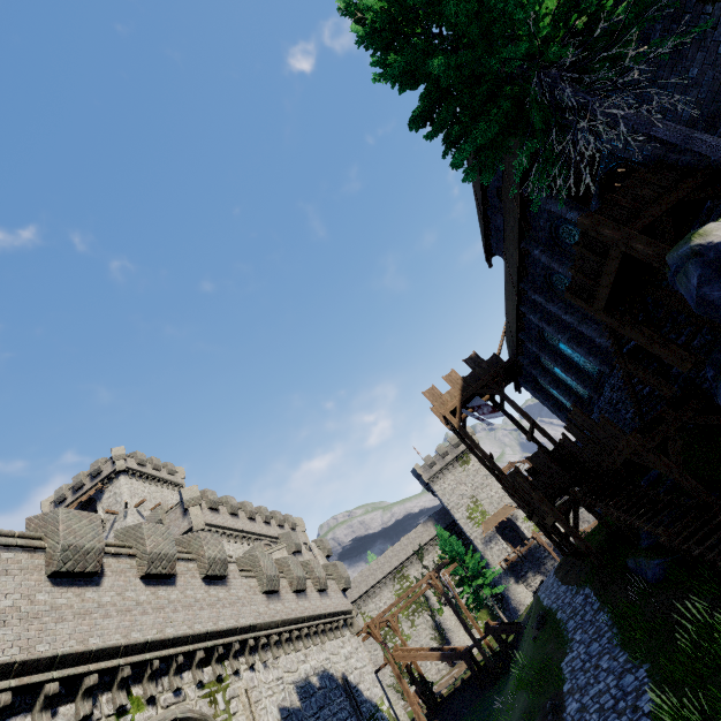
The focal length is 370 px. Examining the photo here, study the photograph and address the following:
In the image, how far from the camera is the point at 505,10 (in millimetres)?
7012

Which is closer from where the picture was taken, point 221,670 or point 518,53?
point 518,53

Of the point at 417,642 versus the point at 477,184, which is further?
the point at 417,642

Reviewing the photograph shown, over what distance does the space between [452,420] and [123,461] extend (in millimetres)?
40014

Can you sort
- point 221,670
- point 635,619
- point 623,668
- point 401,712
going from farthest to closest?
point 401,712 > point 221,670 > point 635,619 > point 623,668

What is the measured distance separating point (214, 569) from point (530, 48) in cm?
1940

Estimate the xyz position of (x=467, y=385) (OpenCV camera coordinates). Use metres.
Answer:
(7.80, 1.82, 26.81)

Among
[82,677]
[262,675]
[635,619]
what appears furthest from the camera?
[262,675]

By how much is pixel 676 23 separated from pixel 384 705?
3116 centimetres

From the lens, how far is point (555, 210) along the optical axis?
47.1 feet

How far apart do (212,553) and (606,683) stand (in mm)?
14190

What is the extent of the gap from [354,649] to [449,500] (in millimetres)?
35276

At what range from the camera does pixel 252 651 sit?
15.2 meters

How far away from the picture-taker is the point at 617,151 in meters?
10.8

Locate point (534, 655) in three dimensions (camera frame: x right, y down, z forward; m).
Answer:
(7.66, 12.95, 16.04)

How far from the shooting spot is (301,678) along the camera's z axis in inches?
656

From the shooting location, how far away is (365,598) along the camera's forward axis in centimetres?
5505

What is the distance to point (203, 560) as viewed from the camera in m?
14.9

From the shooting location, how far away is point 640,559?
1327 cm

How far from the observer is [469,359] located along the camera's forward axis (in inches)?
1093

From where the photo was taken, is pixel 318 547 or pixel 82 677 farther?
pixel 318 547

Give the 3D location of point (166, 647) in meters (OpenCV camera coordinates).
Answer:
(-6.04, 8.96, 11.50)

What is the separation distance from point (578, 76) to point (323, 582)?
85.5ft
